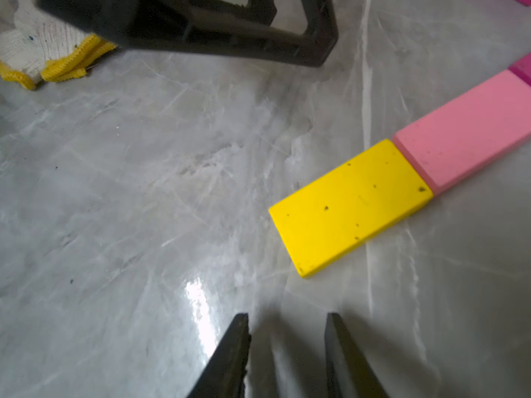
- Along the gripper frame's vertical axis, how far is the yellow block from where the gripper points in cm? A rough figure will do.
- Jog 4 centimetres up.
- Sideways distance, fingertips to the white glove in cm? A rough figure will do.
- It comes to 19 centimetres left.
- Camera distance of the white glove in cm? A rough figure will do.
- Estimated at 18 centimetres.
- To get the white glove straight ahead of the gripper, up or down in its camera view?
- In the picture, up.
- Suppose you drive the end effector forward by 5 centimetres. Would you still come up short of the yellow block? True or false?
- false
